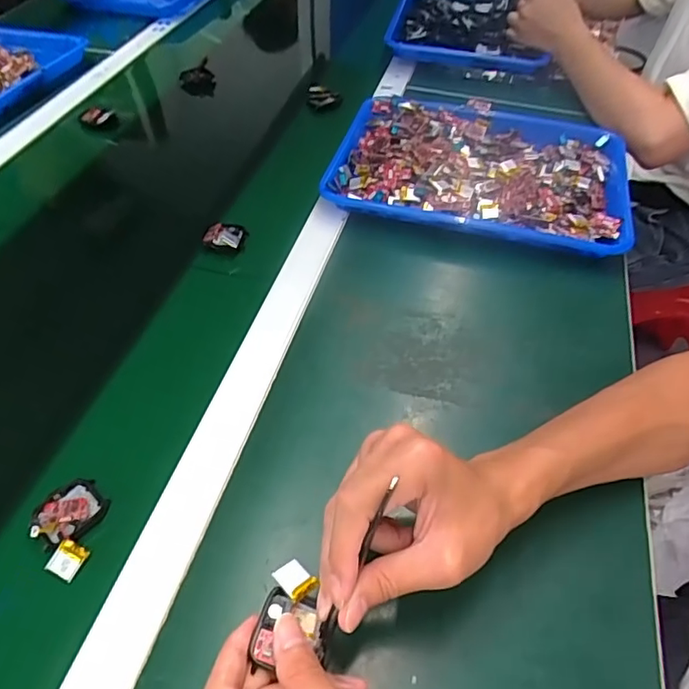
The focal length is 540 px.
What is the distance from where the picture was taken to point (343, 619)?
27.7cm

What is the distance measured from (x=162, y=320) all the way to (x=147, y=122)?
5.878 ft

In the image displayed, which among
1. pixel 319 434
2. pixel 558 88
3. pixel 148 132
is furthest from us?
pixel 148 132

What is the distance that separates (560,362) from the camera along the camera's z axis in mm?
478

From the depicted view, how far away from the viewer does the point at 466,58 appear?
2.695 ft

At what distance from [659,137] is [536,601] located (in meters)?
0.595

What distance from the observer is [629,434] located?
368 mm

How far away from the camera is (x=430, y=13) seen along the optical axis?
2.901 feet

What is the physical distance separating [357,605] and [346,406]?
7.22 inches

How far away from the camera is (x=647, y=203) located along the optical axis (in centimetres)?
87.2

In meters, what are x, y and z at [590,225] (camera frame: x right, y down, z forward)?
(0.260, -0.126, 0.573)

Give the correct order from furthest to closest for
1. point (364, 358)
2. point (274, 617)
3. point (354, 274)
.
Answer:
1. point (354, 274)
2. point (364, 358)
3. point (274, 617)

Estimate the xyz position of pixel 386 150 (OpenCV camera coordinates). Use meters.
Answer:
(0.049, -0.229, 0.639)

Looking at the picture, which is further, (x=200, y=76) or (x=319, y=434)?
(x=200, y=76)

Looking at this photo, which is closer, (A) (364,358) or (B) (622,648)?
(B) (622,648)

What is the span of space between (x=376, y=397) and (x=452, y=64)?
61.1 centimetres

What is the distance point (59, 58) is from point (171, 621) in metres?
0.918

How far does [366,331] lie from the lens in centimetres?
49.2

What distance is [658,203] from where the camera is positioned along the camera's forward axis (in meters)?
0.870

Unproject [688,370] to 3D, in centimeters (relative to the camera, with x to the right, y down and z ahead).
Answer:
(25.3, 1.9, 39.8)

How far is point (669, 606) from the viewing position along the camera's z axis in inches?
17.68

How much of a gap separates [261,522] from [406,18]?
865 millimetres

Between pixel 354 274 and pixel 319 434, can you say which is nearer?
pixel 319 434
